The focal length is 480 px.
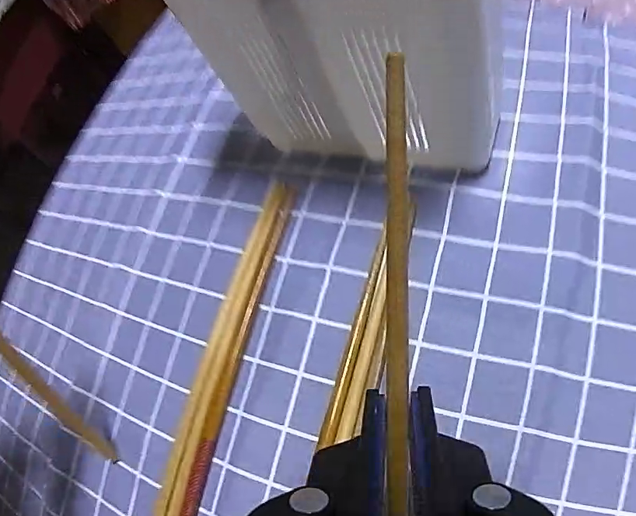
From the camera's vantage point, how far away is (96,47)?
1325 mm

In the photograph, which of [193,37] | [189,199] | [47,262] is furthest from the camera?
[47,262]

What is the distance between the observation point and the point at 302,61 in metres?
0.200

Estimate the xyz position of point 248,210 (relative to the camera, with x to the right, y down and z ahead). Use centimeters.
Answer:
(-4.0, -2.7, 27.4)

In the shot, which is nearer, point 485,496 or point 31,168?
point 485,496

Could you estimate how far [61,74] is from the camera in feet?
4.125

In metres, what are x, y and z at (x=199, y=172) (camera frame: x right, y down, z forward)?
(-0.078, -0.055, 0.303)

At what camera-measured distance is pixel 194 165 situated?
0.308 m

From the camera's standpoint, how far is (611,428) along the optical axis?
0.527ft

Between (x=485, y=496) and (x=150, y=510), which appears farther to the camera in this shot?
(x=150, y=510)

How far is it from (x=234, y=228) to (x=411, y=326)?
0.119 m

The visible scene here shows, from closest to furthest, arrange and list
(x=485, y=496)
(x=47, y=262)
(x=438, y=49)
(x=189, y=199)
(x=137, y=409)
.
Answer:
(x=485, y=496), (x=438, y=49), (x=137, y=409), (x=189, y=199), (x=47, y=262)

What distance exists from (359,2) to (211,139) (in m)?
0.179

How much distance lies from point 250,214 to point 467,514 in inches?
8.72

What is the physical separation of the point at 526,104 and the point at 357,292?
14.2cm

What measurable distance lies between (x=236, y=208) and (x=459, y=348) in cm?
15.0

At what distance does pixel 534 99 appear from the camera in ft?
0.791

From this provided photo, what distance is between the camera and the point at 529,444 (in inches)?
6.73

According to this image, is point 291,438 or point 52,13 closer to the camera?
point 291,438

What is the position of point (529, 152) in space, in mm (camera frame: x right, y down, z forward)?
(108, -57, 228)

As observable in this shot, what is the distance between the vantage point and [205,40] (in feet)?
0.679

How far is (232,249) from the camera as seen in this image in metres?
0.266

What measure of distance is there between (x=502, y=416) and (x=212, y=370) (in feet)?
0.458
